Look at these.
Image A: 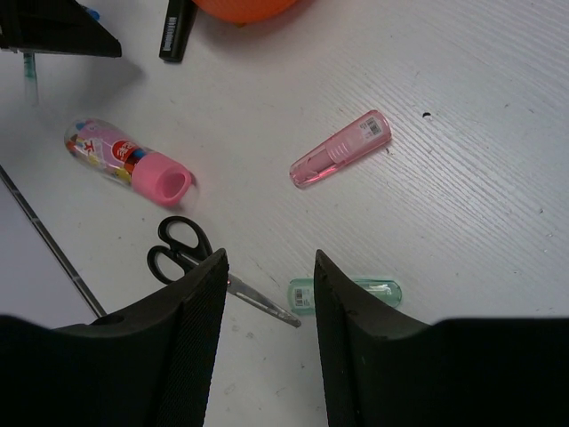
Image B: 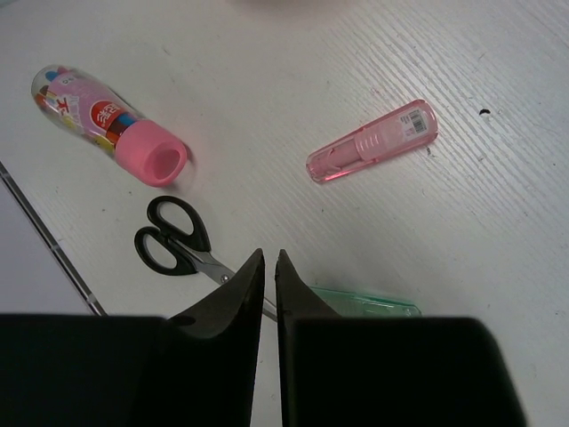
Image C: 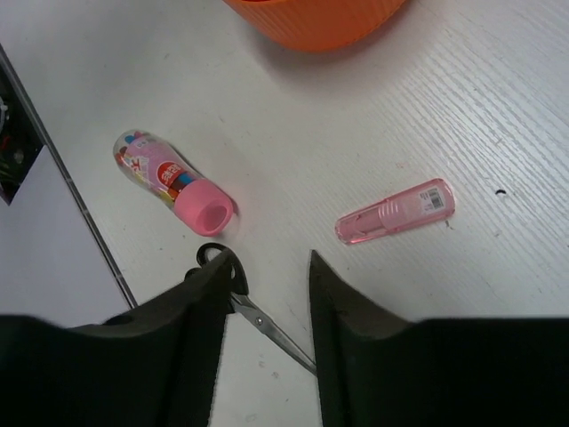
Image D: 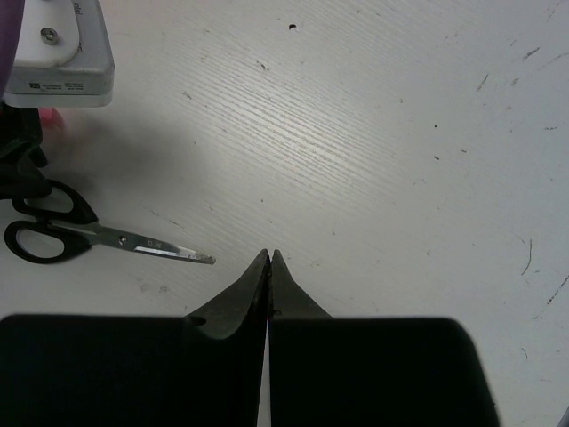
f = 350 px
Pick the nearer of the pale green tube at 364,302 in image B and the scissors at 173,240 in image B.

Out of the pale green tube at 364,302 in image B and the scissors at 173,240 in image B, closest to the camera is the pale green tube.

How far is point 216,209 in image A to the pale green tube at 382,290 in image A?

The distance separating point 216,209 in image A and the pale green tube at 382,290 in image A is roughly 6.3 inches.

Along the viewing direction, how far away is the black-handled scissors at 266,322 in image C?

As far as I can tell, the black-handled scissors at 266,322 in image C is 11.9 inches from the camera.

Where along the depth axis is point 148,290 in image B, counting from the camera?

Along the camera's viewing axis, point 148,290 in image B is 11.9 inches out.

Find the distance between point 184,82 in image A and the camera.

The estimated depth of point 184,82 in image A from the camera is 13.4 inches.

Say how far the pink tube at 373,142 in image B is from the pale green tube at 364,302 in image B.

The Euclidean distance from the pink tube at 373,142 in image B to the pale green tube at 364,302 in image B measures 4.1 inches.

